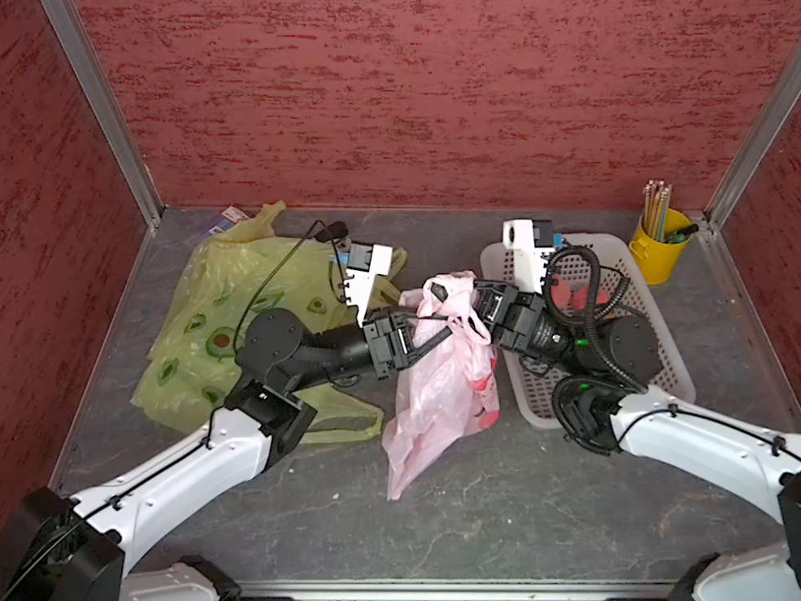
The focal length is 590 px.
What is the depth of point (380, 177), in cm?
118.6
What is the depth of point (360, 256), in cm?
63.3
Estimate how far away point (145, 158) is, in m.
1.168
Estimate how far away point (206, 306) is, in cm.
100.4
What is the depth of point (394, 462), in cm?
70.5
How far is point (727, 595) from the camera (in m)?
0.607
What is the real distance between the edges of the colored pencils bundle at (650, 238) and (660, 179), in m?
0.107
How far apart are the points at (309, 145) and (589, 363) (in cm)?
74.1
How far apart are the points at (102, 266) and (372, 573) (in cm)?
71.8
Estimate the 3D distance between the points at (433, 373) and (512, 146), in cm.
63.2
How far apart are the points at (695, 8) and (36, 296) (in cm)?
110.3
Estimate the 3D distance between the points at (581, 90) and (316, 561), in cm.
86.6
